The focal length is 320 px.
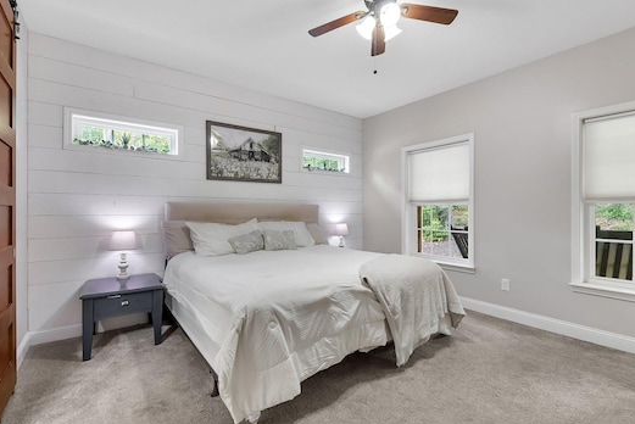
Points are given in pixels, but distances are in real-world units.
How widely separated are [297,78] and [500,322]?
3550mm

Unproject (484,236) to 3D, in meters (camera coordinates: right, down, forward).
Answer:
(1.95, 0.29, 3.64)

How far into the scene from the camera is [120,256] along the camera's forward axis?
10.5 feet

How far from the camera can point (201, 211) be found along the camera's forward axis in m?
3.67

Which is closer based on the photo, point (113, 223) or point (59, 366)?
point (59, 366)

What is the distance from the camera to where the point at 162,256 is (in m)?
3.46

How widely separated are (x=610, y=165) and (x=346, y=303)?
8.89ft

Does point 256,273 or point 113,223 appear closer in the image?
point 256,273

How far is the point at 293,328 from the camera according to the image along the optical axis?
73.7 inches

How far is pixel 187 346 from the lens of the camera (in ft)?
9.16

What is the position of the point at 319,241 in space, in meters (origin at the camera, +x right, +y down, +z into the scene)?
(0.04, 0.39, 4.19)

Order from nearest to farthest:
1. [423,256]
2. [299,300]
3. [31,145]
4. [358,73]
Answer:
1. [299,300]
2. [31,145]
3. [358,73]
4. [423,256]

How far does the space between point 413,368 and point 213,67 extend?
3.52 m

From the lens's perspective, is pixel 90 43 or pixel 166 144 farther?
pixel 166 144

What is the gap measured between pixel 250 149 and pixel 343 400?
306 cm

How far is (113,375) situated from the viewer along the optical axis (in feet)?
7.66

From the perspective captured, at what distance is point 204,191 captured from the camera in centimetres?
378

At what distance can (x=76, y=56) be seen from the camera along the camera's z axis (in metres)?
3.02

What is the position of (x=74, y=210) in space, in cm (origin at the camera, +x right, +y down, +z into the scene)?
(-226, -2, 302)

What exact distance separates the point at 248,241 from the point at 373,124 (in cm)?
292

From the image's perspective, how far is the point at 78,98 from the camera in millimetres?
3033

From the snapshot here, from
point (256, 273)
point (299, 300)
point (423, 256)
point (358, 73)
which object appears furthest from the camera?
point (423, 256)

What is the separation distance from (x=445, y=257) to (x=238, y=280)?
304 cm
